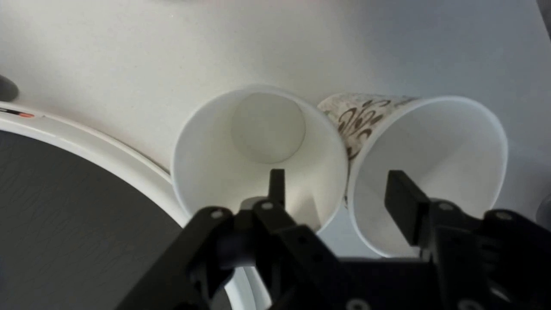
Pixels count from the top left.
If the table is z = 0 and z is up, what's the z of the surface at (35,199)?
Approx. 2.1 centimetres
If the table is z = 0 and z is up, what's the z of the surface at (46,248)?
Approx. 2.1 centimetres
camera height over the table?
Approx. 26.2 centimetres
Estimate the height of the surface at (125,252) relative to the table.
Approx. 2.2 centimetres
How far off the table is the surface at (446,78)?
Approx. 0.0 centimetres
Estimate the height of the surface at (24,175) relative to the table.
Approx. 2.0 centimetres
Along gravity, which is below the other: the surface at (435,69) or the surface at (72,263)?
The surface at (435,69)
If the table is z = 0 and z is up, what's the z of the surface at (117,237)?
Approx. 2.2 centimetres
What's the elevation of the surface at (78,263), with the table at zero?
Approx. 2.1 centimetres
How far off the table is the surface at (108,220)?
Approx. 2.2 centimetres
